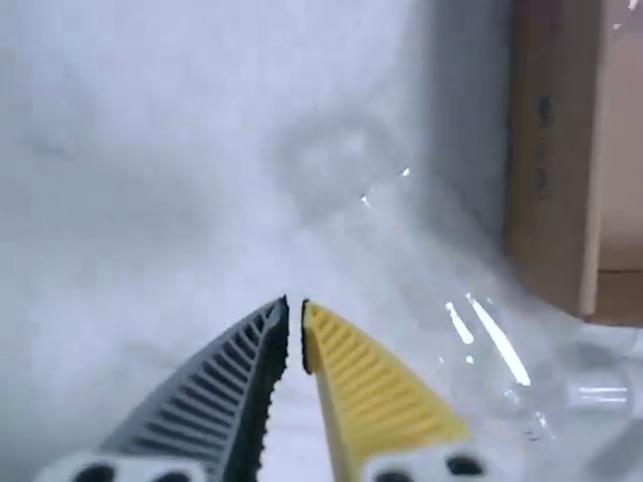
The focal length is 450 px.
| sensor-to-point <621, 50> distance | 6.9 inches |
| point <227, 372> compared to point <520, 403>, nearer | point <227, 372> |
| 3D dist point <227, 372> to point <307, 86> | 4.6 inches |
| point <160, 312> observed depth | 7.1 inches |
